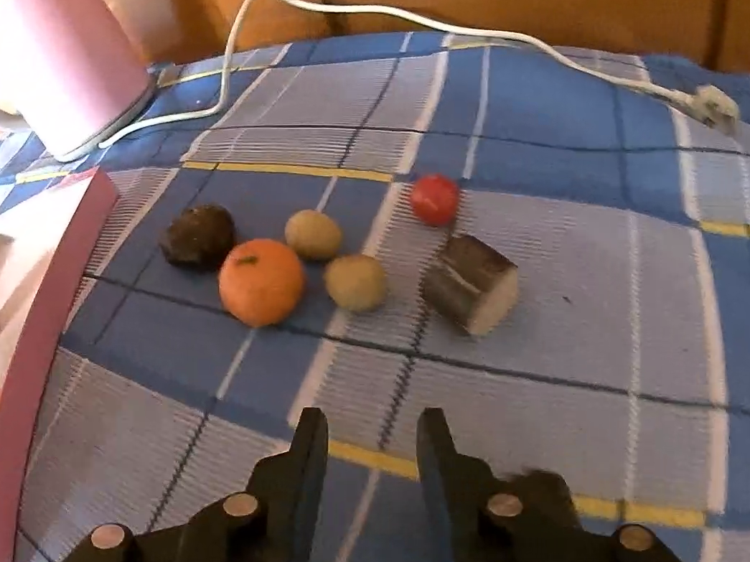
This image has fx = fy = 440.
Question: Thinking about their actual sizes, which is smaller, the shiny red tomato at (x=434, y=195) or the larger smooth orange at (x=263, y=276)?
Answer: shiny red tomato

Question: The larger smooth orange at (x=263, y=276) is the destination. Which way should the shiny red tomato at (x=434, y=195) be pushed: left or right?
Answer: left

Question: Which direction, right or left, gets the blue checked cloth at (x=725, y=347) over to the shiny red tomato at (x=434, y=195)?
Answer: left

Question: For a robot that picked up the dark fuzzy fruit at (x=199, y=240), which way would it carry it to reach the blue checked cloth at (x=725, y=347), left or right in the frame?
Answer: right

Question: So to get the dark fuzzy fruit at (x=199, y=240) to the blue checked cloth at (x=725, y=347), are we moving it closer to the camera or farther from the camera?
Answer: closer

